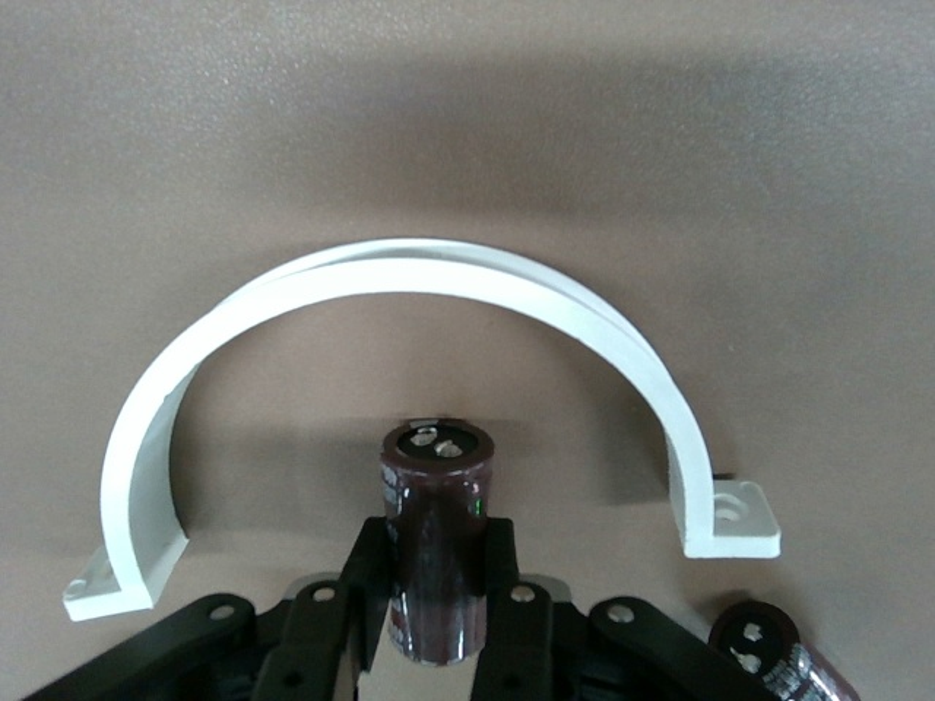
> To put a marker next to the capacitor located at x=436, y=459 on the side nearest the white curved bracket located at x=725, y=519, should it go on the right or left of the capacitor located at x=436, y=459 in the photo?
Right
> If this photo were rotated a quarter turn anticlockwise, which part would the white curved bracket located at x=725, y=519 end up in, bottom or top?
Top
